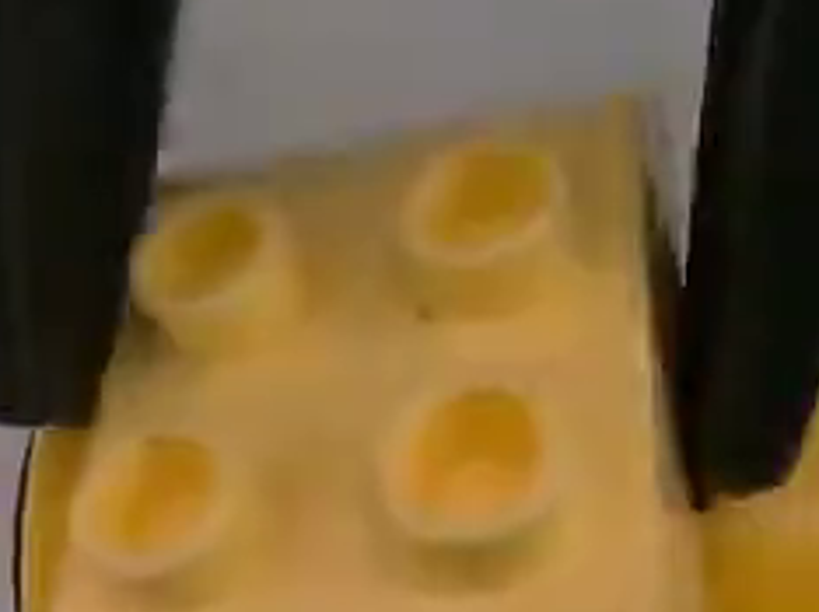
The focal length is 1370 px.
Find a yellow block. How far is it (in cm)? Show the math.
Location: (376, 564)
Endpoints: (67, 505), (669, 440)
Span in pixels = √((669 - 67)² + (505 - 440)²) = 605 px
Actual span ≈ 3.2 cm
Distance = focal length · actual span / span in pixels = 1370 · 3.2 / 605 = 7.2 cm
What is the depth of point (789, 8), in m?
0.062
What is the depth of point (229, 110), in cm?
15.5
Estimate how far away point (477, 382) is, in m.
0.070
